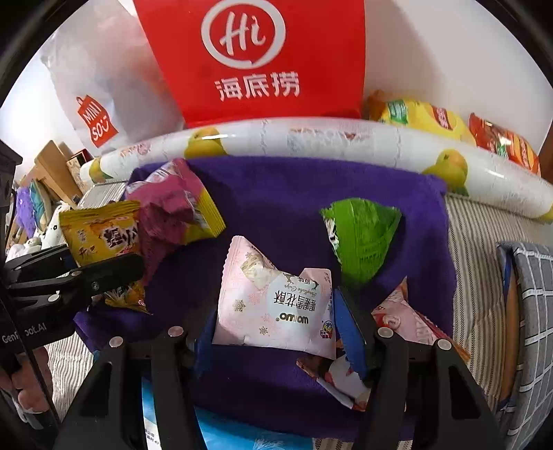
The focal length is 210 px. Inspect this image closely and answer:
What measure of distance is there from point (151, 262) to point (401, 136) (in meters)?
0.245

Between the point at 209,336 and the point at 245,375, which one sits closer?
the point at 209,336

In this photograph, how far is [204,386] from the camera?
0.123 meters

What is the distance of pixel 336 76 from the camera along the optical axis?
0.155 metres

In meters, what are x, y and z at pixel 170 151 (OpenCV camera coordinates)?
(-0.126, -0.095, 0.207)

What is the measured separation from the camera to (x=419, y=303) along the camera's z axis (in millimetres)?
123

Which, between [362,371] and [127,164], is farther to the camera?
[127,164]

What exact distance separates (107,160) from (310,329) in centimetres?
36.0

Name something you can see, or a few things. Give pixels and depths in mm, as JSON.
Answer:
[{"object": "fruit-print roll", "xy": [311, 138], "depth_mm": 172}, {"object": "pale pink nougat pack", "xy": [272, 305], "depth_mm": 90}]

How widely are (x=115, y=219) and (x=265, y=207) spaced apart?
13.4cm

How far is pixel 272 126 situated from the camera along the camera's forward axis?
0.177m

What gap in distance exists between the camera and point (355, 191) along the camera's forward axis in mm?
181

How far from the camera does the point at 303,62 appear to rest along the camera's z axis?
0.486ft

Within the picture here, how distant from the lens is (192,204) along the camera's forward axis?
0.167 metres

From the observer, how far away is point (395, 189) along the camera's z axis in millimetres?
167

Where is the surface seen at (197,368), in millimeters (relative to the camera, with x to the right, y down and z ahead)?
(-30, 48, 61)

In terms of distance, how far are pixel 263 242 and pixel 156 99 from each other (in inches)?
9.85

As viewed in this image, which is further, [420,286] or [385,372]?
[420,286]
